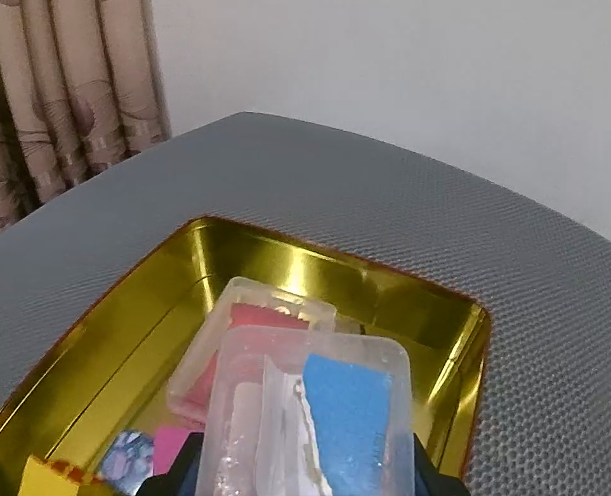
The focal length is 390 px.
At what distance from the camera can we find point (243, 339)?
0.395 feet

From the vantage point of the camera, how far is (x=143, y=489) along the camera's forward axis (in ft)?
0.25

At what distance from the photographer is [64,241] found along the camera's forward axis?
35.1 cm

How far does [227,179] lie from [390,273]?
0.885ft

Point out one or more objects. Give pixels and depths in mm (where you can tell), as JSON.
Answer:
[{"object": "white paper slip", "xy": [287, 437], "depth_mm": 96}, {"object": "blue label", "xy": [350, 424], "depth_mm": 98}, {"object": "gold tray", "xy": [68, 380], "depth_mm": 173}, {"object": "clear plastic box", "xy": [306, 481]}]

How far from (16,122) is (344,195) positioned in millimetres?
610

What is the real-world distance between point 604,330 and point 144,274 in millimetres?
368

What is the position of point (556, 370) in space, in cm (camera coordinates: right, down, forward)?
(18.8, 8.0, 23.7)

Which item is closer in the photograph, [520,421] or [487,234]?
[520,421]

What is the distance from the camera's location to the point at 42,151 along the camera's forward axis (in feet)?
2.00

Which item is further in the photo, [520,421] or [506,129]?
[506,129]

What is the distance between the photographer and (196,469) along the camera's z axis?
87 mm

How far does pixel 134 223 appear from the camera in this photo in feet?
1.21

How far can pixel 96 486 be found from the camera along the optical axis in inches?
4.55

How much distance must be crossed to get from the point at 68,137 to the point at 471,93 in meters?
0.71

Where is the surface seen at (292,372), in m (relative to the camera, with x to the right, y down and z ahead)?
(-0.004, 0.037, 0.111)

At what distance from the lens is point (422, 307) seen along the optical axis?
0.747 feet

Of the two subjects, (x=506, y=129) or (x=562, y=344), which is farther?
(x=506, y=129)
